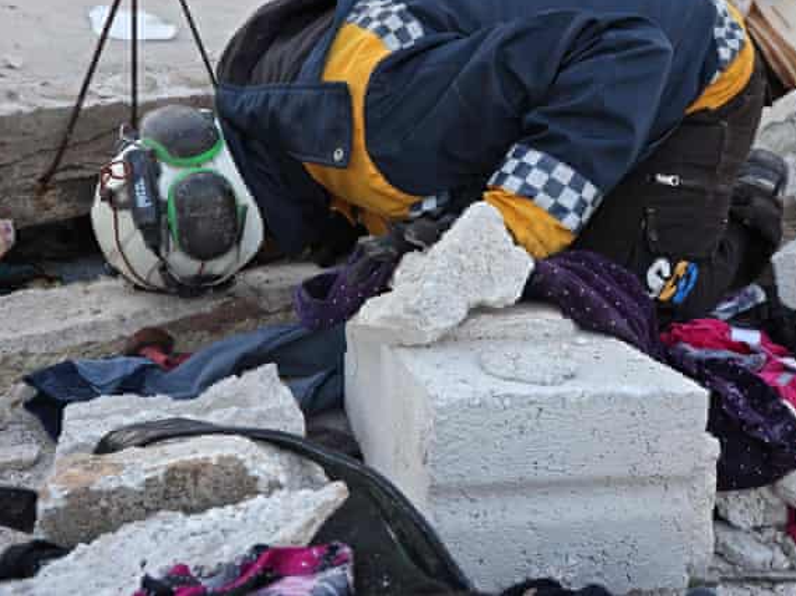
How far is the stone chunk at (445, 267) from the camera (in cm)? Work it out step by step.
Opposite edges: (357, 329), (503, 217)
Actual span ≈ 32.5 cm
Span in pixels = √((503 − 357)² + (329 − 217)²) = 184 px
Focal length ≈ 1100 px
Distance = focal length × actual span ÷ span in pixels = 1100 × 32.5 ÷ 184 = 194.3 cm
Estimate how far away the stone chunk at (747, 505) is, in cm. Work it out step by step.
Opposite edges: (715, 513), (785, 505)
Actual span ≈ 14.3 cm
Span in pixels = √((785 − 715)² + (513 − 505)²) = 70 px
Distance = focal length × actual span ÷ span in pixels = 1100 × 14.3 ÷ 70 = 224.7 cm
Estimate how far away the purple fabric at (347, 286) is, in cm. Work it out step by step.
Opposite edges: (295, 312), (399, 261)
Actual span ≈ 24.6 cm
Span in pixels = √((399 − 295)² + (312 − 261)²) = 116 px
Distance = focal length × actual span ÷ span in pixels = 1100 × 24.6 ÷ 116 = 233.3 cm
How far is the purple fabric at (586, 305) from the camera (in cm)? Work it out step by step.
Opposite edges: (525, 285), (664, 355)
Actual span ≈ 30.7 cm
Span in pixels = √((664 − 525)² + (355 − 285)²) = 156 px
Distance = focal length × actual span ÷ span in pixels = 1100 × 30.7 ÷ 156 = 216.5 cm
